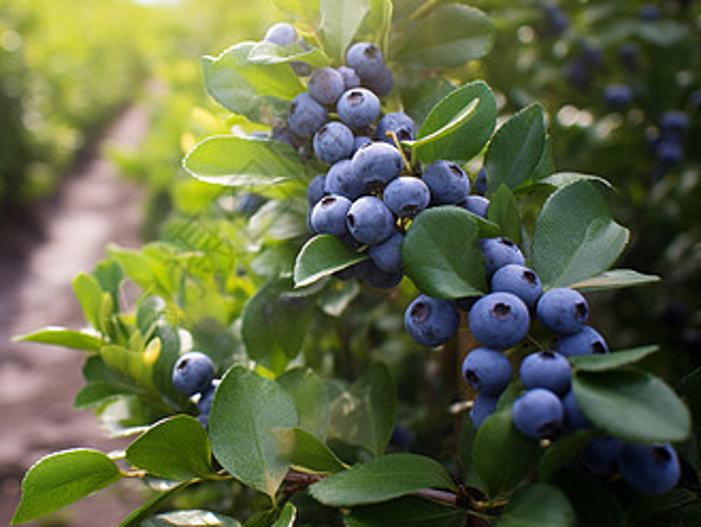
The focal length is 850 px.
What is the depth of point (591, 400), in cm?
19.5
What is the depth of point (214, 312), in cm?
34.0
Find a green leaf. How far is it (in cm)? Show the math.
Location: (382, 481)
Edges: (310, 493), (446, 470)
Apparent size = √((446 − 310)² + (493 − 470)²) = 138 px
Actual size ≈ 3.6 cm
Distance = focal length × actual size / apparent size = 850 × 3.6 / 138 = 22.2 cm
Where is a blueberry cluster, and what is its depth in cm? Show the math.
Location: (197, 380)
Edges: (188, 353), (207, 425)
Apparent size = √((207 − 188)² + (425 − 353)²) = 74 px
Actual size ≈ 2.5 cm
Distance = focal length × actual size / apparent size = 850 × 2.5 / 74 = 28.7 cm
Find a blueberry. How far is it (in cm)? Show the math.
Location: (431, 321)
Edges: (405, 316), (457, 325)
Apparent size = √((457 − 405)² + (325 − 316)²) = 53 px
Actual size ≈ 1.5 cm
Distance = focal length × actual size / apparent size = 850 × 1.5 / 53 = 24.1 cm
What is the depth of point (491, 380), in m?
0.226
